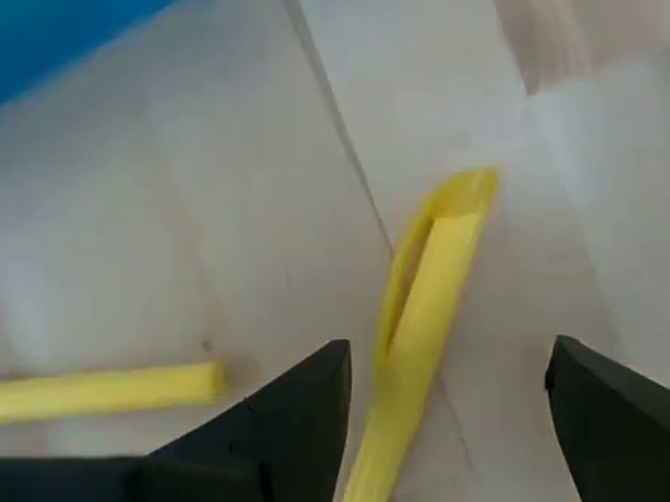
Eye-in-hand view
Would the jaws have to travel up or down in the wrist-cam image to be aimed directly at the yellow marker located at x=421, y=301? up
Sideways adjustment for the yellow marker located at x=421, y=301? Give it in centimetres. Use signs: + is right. -0.7
